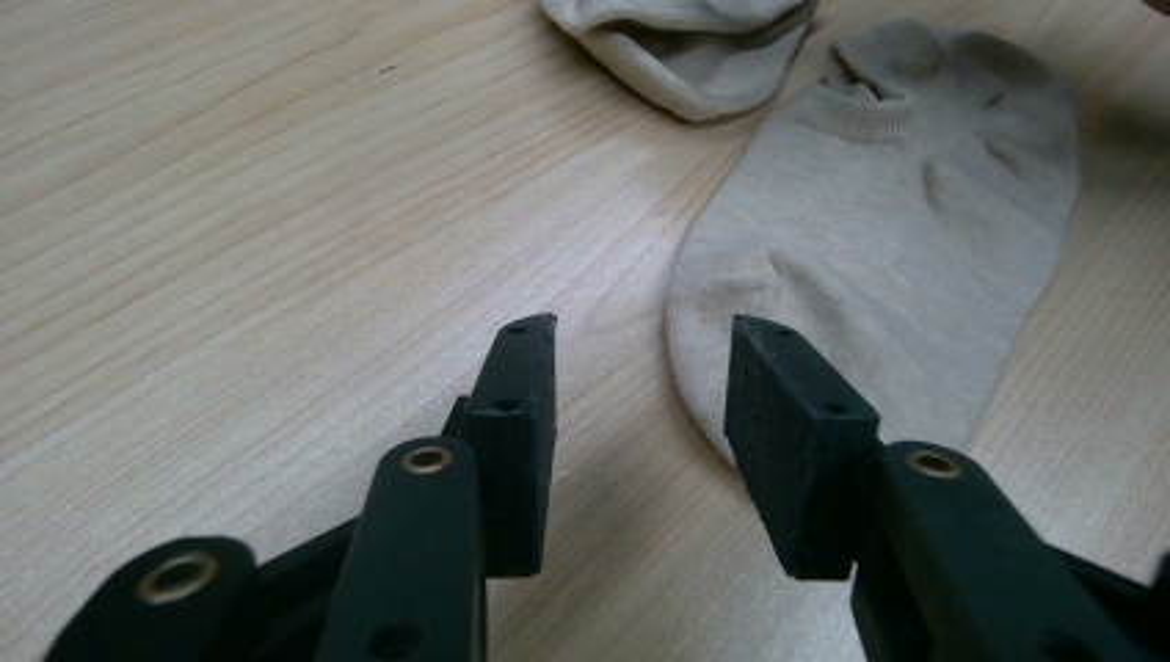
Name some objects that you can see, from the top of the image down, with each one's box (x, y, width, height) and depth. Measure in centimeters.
- beige sock: [541, 0, 273, 121]; 19.0 cm
- beige sock: [668, 22, 408, 439]; 16.8 cm

